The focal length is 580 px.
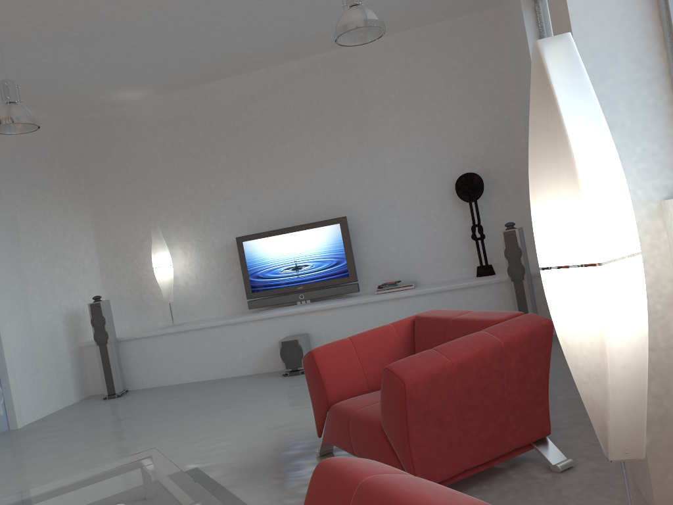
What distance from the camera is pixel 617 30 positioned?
7.12 feet

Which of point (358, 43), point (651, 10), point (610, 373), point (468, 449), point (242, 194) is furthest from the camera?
point (242, 194)

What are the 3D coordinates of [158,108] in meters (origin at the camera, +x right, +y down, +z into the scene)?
(-2.25, -1.82, 7.34)

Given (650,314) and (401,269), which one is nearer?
(650,314)

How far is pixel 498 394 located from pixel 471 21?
4912mm

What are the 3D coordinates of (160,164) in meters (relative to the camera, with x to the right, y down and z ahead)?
(-2.22, -1.12, 7.36)

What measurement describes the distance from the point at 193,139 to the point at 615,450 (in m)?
6.35

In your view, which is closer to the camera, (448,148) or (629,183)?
(629,183)

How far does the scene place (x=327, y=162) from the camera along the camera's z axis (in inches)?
270

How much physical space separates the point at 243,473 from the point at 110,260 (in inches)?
193

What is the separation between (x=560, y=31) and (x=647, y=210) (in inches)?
32.6

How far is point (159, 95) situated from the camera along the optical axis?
7.27 metres

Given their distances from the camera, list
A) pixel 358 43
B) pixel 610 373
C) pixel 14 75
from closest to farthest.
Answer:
pixel 610 373 → pixel 358 43 → pixel 14 75

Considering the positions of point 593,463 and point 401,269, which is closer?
point 593,463

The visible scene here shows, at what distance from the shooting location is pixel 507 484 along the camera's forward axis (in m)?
2.75

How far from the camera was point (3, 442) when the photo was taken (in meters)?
5.43

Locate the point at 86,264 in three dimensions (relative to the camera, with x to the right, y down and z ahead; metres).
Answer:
(-3.18, 0.15, 7.41)

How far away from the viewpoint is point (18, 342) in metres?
6.15

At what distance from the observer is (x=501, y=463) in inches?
118

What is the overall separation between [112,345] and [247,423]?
9.22ft

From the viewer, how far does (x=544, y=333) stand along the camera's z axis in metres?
2.86

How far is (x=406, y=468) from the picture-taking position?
2568 millimetres

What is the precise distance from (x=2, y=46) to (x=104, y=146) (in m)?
2.47
